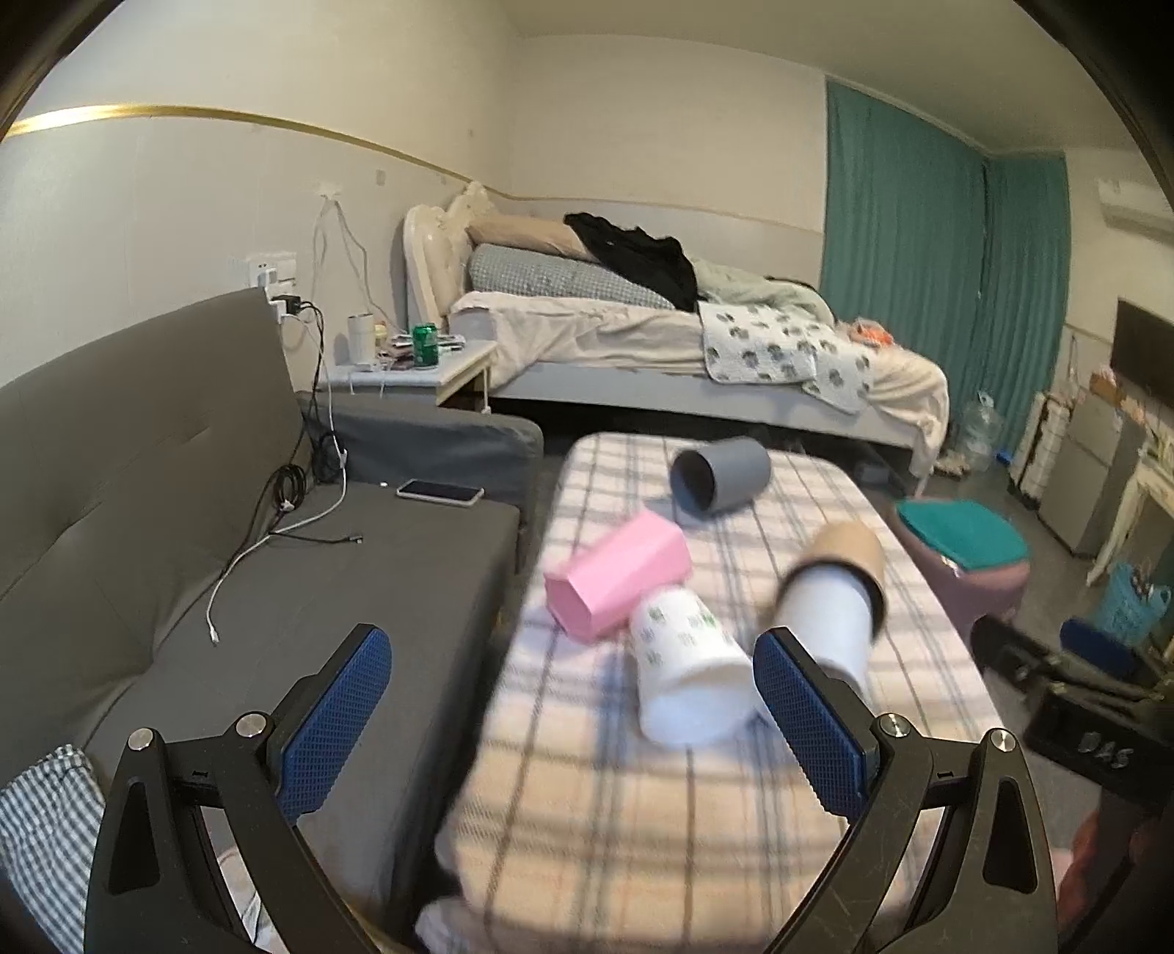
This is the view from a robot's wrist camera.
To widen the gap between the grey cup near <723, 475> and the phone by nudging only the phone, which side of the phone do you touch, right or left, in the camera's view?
right

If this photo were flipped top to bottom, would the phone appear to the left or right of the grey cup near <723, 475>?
left

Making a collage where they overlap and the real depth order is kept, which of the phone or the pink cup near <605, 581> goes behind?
the phone

